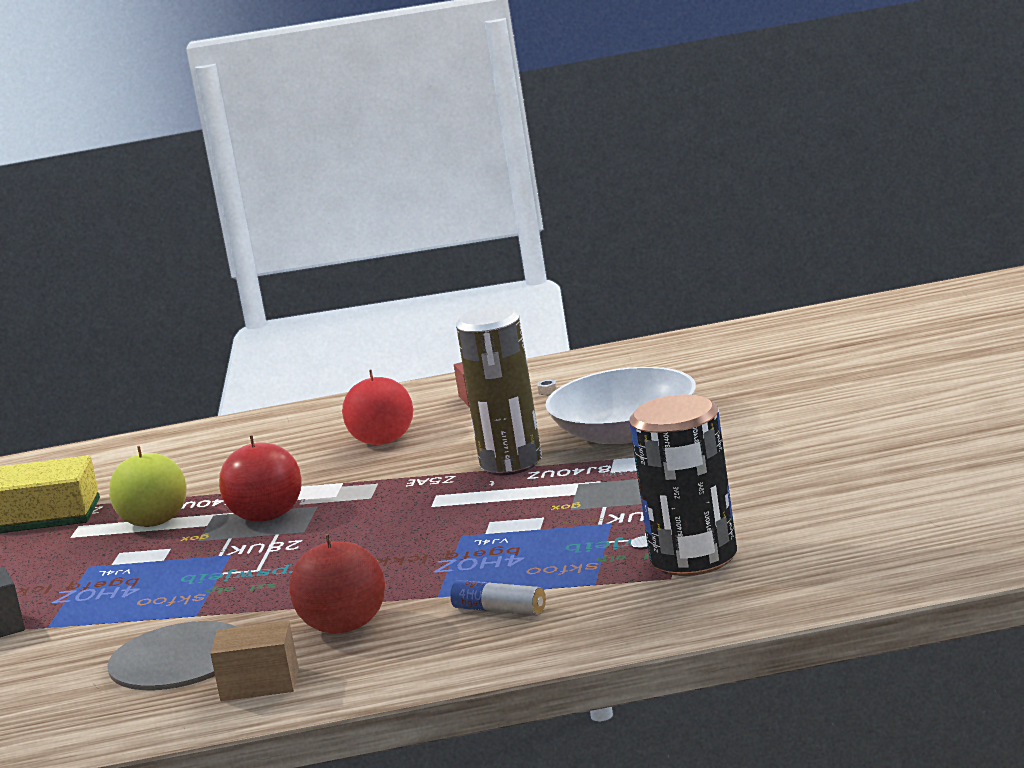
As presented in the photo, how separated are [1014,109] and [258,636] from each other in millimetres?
4068

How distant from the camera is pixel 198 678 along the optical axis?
1956mm

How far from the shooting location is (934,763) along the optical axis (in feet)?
10.362

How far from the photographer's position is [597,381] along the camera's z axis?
2.339m

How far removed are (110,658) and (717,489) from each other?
0.469 meters

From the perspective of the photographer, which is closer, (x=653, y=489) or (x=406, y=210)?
(x=653, y=489)

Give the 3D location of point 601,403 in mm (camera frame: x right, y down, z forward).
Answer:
(78, 17, 2332)

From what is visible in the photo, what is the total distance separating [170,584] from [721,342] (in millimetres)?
603

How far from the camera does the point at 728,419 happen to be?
228.4cm

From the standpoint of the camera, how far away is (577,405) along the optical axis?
2.323m

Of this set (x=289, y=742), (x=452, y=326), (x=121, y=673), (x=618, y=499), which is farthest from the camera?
(x=452, y=326)

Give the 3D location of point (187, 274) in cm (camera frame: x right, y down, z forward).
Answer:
(-66.4, -22.4, 550.8)

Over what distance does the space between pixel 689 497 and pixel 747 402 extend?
1.168 feet

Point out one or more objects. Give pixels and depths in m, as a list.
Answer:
- nut (547, 387): 2.404 m
- block (254, 661): 1.910 m

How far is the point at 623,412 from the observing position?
2.326 m

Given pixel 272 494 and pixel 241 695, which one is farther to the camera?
pixel 272 494

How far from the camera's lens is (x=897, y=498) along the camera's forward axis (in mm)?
2075

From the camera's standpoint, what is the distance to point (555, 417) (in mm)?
2259
